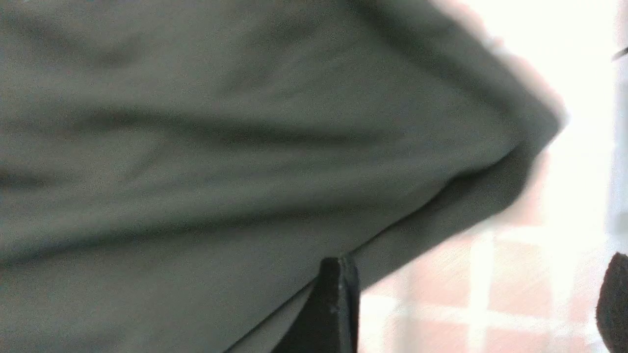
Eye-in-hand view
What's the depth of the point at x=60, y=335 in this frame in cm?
22.8cm

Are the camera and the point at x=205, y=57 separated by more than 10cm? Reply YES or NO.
YES

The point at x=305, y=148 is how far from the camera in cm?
22.2cm

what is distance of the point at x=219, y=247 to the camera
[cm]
22.6cm

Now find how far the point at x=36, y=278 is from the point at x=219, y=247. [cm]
9.4cm

